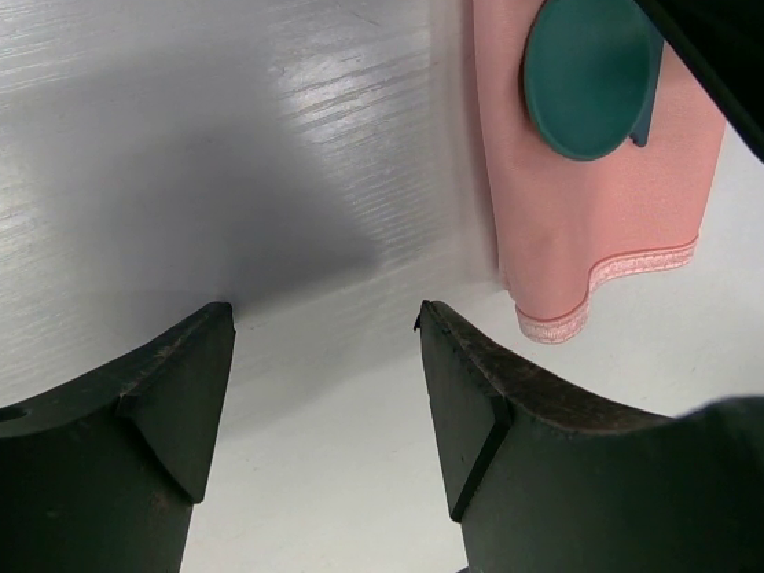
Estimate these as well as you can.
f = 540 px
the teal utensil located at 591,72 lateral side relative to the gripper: right
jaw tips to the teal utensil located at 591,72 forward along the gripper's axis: 3.7 cm
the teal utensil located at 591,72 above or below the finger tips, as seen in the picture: above
